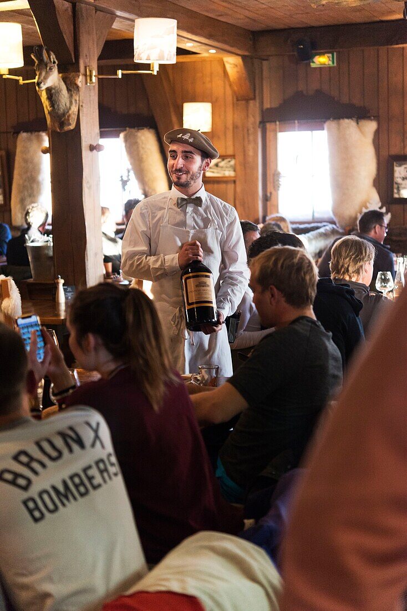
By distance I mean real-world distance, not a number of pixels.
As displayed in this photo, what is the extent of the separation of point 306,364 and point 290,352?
0.21 ft

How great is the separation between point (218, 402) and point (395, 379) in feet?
5.74

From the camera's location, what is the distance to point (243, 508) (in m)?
2.06

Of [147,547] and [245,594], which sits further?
[147,547]

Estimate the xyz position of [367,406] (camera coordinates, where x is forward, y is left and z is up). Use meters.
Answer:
(0.39, -0.09, -0.05)

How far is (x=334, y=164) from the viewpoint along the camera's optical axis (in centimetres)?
903

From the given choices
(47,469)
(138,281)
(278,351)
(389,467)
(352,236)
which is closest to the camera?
(389,467)

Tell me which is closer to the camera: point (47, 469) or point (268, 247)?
point (47, 469)

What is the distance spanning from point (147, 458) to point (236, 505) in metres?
0.52

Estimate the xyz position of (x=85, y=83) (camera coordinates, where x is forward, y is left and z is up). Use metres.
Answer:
(5.21, 0.85, 1.59)

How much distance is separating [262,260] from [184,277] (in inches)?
28.0

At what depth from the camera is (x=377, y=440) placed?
391 mm

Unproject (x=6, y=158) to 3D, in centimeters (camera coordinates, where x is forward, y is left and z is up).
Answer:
(1048, 283, 212)

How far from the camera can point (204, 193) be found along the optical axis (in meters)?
3.55

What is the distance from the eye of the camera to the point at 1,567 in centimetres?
138

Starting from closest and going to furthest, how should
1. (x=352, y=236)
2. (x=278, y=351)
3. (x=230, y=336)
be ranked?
(x=278, y=351) → (x=230, y=336) → (x=352, y=236)

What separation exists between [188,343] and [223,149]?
6.13m

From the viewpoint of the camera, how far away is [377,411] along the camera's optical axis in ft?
1.28

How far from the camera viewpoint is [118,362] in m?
1.88

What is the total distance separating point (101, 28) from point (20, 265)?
282cm

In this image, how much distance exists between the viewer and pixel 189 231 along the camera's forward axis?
3439mm

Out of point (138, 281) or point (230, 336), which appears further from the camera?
point (138, 281)

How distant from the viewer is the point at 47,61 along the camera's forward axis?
4.68 m
